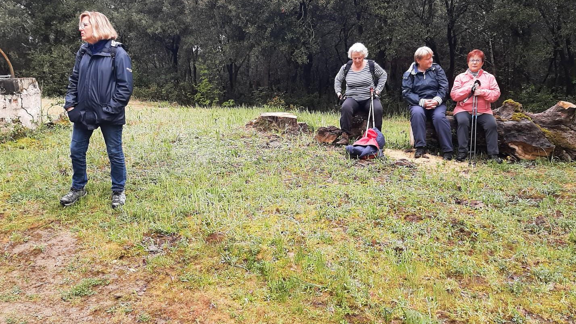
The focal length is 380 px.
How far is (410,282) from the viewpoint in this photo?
2.55m

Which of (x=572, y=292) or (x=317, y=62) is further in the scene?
(x=317, y=62)

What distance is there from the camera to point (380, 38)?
15350 millimetres

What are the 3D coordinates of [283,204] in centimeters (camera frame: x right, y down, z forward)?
(-5, 43, 381)

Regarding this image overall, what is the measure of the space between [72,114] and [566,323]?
418cm

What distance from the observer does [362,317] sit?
2.26 metres

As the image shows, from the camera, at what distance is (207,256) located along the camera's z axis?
117 inches

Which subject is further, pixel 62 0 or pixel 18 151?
pixel 62 0

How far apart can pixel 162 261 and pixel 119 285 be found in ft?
1.15

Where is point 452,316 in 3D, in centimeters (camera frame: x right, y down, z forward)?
(98, 92, 224)

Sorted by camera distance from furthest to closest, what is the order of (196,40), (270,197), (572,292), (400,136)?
(196,40)
(400,136)
(270,197)
(572,292)

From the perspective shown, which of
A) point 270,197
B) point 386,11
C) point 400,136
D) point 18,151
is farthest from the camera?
point 386,11

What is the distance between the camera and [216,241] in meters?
3.15

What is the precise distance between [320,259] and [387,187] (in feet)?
5.45

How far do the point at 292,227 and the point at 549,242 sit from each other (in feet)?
6.82

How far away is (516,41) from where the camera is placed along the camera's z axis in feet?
44.9

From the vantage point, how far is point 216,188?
13.6 ft

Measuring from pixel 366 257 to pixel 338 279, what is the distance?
0.38 meters

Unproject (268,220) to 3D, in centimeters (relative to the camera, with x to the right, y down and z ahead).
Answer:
(-18, 54, 345)

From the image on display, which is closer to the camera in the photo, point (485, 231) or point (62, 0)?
point (485, 231)

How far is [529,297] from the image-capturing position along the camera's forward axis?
236 cm

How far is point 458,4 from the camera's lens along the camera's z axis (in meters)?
14.8

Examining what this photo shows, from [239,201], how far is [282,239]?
2.92 feet
